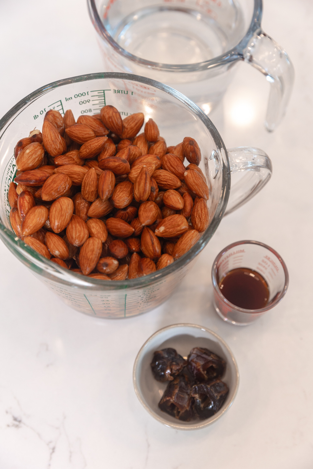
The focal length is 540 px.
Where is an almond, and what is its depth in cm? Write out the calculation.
Position in the image: (60, 214)
Endpoints: (56, 232), (65, 197)
Size in the image = sqrt((65 - 56)^2 + (232 - 197)^2) = 36 px
Physical size ≈ 2.3 cm
Depth = focal length * physical size / size in the image = 540 * 2.3 / 36 = 34.5 cm
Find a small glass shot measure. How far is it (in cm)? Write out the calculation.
Position in the image: (256, 264)
Endpoints: (227, 321), (265, 245)
Size in the image = sqrt((265 - 227)^2 + (321 - 245)^2) = 85 px
Physical size ≈ 6.4 cm
Depth = focal length * physical size / size in the image = 540 * 6.4 / 85 = 40.7 cm
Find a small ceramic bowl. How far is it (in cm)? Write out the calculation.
Position in the image: (183, 348)
Endpoints: (141, 403), (220, 337)
Size in the image = sqrt((220 - 141)^2 + (403 - 337)^2) = 103 px
Physical size ≈ 7.2 cm
Depth = focal length * physical size / size in the image = 540 * 7.2 / 103 = 37.7 cm
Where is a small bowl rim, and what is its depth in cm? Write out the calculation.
Position in the image: (200, 422)
Endpoints: (169, 325), (198, 428)
Size in the image = sqrt((198 - 169)^2 + (428 - 325)^2) = 107 px
Physical size ≈ 7.0 cm
Depth = focal length * physical size / size in the image = 540 * 7.0 / 107 = 35.3 cm
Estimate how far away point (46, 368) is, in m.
0.397
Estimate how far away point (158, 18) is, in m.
0.508
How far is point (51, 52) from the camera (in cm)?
50.9
